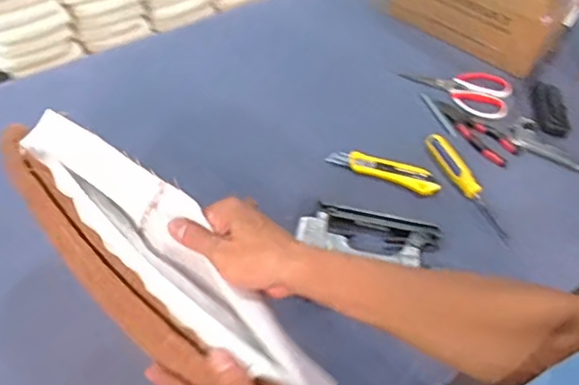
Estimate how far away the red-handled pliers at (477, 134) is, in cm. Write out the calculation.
Edges: (434, 103), (517, 155)
Physical size parallel to the image plane ≈ 15.8 cm
Apparent size = √((517 − 434)² + (155 − 103)²) = 98 px
Focal length ≈ 560 px
Depth = focal length × physical size ÷ apparent size = 560 × 15.8 ÷ 98 = 90.3 cm
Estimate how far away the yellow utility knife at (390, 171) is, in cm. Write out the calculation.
Edges: (333, 152), (441, 190)
Physical size parallel to the image plane ≈ 17.4 cm
Apparent size = √((441 − 333)² + (190 − 152)²) = 114 px
Depth = focal length × physical size ÷ apparent size = 560 × 17.4 ÷ 114 = 85.5 cm
